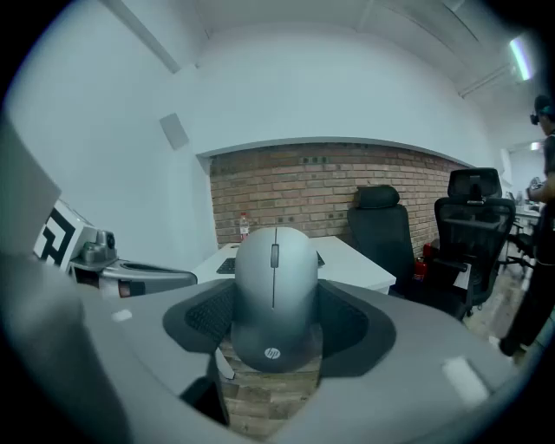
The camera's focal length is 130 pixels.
How far back from the lens is pixel x=261, y=304 (centimetres)? No need to be exact.
Answer: 8
Where along the depth axis is the grey mouse, counting from the camera (centimetres)? No need to be exact.
Answer: 8
Where along the depth axis is pixel x=194, y=147, counting from the camera (centimetres)? No need to be exact.
Answer: 76
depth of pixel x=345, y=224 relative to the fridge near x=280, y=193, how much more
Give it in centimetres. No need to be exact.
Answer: Fridge not visible.
